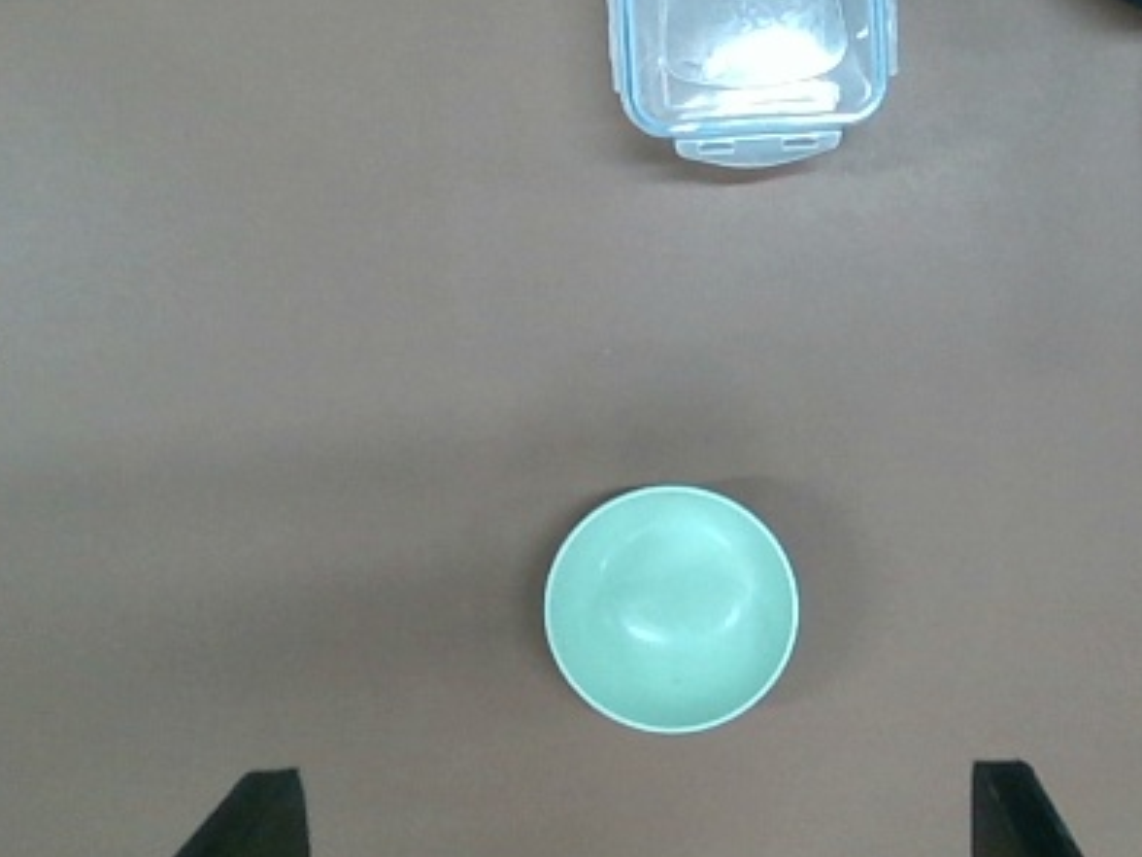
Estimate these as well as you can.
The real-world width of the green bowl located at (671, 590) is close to 5.4 inches.
